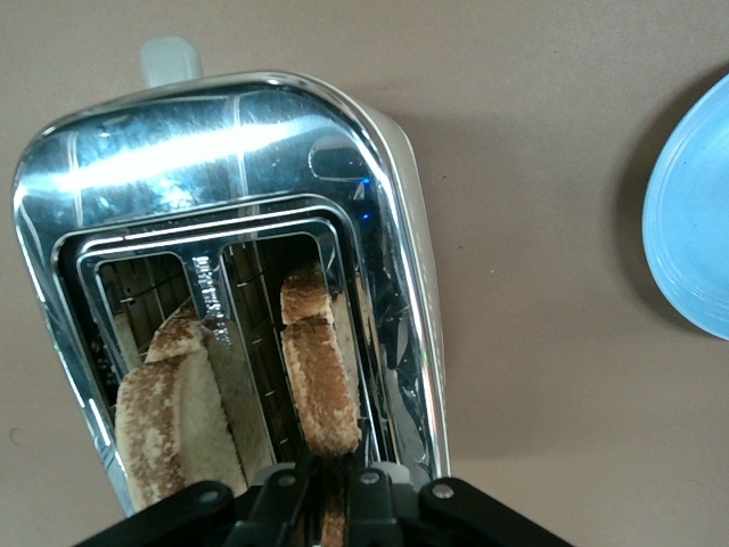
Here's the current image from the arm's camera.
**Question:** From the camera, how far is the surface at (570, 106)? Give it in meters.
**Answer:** 0.294 meters

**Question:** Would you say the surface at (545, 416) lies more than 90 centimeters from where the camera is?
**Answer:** No

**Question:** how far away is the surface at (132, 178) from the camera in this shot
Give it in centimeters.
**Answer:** 15.2 centimeters

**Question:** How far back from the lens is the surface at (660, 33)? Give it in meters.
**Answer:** 0.275 meters

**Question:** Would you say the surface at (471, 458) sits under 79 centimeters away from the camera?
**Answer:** Yes

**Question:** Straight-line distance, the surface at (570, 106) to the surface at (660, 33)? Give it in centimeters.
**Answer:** 6.4 centimeters

